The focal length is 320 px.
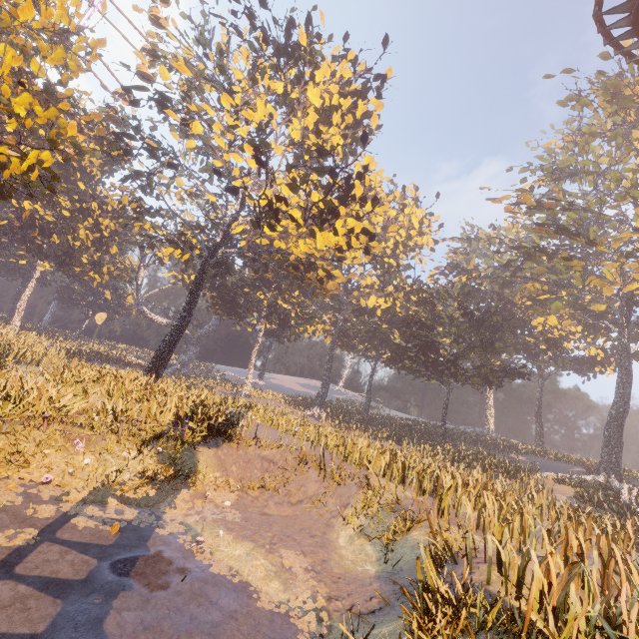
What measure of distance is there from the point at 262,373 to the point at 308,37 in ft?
212

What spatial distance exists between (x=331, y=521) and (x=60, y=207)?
48923 millimetres

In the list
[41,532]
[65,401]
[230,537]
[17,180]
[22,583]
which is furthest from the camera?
[17,180]

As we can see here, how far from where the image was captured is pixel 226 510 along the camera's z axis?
9.47 metres

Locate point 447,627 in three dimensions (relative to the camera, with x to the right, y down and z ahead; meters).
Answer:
(1.75, 4.21, 4.37)

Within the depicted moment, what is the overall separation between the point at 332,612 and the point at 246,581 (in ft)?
6.30

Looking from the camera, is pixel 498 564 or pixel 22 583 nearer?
pixel 22 583

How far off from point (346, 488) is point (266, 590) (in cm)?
517

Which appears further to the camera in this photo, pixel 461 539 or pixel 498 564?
pixel 461 539

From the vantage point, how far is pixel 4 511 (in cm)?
691

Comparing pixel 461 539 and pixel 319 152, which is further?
pixel 319 152

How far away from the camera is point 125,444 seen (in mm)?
10234

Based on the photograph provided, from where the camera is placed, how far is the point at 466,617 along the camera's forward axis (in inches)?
190

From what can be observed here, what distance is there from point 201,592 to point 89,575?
202 centimetres

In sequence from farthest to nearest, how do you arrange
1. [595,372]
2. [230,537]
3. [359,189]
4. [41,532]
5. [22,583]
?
[595,372] > [359,189] > [230,537] > [41,532] > [22,583]

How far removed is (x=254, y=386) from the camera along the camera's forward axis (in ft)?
181

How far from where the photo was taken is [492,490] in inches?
495

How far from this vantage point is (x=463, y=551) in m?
7.46

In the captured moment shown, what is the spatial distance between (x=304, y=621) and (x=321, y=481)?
573 cm

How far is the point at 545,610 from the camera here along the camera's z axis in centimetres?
507

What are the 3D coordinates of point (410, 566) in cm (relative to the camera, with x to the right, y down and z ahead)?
(219, 593, 767)

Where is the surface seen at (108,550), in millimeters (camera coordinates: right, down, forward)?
(-4366, 4779, 6605)

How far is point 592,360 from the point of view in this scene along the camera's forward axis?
39562 millimetres
